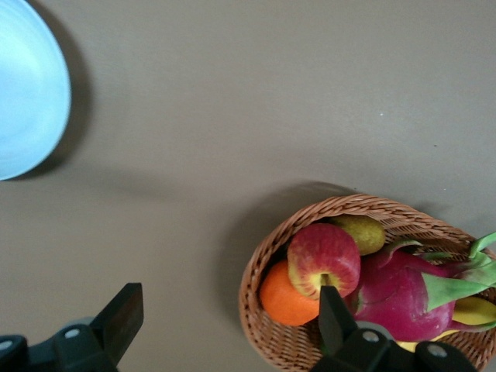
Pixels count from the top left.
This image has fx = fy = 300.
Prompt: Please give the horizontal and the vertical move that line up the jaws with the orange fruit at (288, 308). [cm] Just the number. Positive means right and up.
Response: [5.0, -7.6]

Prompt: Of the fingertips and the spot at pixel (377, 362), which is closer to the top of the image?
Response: the fingertips

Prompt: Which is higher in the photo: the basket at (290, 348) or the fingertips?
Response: the fingertips

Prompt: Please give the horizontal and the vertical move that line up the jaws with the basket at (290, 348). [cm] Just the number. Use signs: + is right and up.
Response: [6.1, -16.0]

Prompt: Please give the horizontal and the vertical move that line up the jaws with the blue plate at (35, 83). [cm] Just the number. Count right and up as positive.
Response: [-21.0, 15.8]

